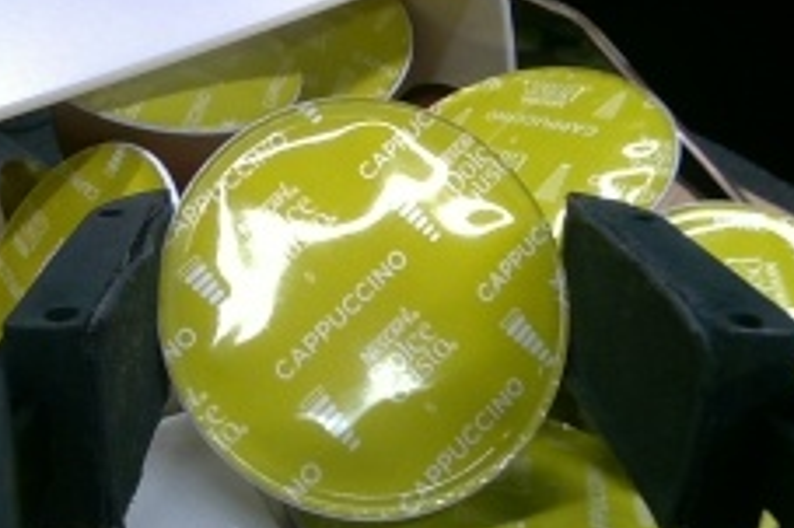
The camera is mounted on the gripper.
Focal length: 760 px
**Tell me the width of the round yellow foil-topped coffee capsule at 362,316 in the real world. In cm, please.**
4.4

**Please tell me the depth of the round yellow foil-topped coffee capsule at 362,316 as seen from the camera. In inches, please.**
3.2

